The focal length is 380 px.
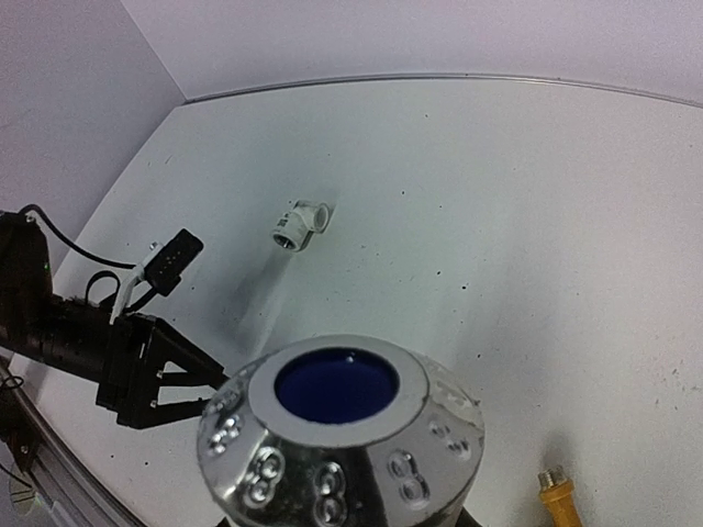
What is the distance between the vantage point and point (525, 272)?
0.331m

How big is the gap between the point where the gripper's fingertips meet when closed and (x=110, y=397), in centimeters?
20.0

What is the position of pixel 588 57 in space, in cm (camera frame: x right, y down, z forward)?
(37.0, -31.2, 43.1)

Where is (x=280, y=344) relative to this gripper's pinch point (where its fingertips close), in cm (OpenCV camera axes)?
(-6.6, 3.0, 28.0)

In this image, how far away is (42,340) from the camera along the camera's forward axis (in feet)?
0.700

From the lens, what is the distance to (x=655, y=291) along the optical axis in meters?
0.272

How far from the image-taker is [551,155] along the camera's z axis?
1.287 ft

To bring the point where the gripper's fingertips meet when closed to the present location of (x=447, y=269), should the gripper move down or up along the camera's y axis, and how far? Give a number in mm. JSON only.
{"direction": "up", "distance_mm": 46}

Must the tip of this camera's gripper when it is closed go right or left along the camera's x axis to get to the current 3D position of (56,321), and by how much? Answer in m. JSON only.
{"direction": "left", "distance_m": 0.216}

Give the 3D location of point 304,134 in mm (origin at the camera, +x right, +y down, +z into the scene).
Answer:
(-59, -199, 558)

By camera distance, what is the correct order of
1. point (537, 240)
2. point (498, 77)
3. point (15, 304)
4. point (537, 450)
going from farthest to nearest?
point (498, 77) → point (537, 240) → point (537, 450) → point (15, 304)

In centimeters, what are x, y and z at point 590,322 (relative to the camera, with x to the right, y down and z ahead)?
(21.8, 5.1, 28.4)

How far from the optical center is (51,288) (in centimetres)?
21.2

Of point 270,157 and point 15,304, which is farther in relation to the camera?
point 270,157

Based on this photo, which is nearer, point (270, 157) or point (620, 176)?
point (620, 176)

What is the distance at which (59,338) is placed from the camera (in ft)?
0.723

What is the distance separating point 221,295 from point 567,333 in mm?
371

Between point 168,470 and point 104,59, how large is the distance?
0.822 m

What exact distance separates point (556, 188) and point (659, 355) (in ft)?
0.684

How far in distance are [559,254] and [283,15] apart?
1.948ft

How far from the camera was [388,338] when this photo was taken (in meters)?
0.341

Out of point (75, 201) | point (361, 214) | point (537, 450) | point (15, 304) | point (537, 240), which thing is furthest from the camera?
point (75, 201)

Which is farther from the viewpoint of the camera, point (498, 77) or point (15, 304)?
point (498, 77)

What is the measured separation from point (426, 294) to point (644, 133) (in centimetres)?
36.8

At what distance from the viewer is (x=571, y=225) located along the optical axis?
33.9 centimetres

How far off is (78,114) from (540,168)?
0.853 m

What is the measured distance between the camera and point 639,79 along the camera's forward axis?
0.411 m
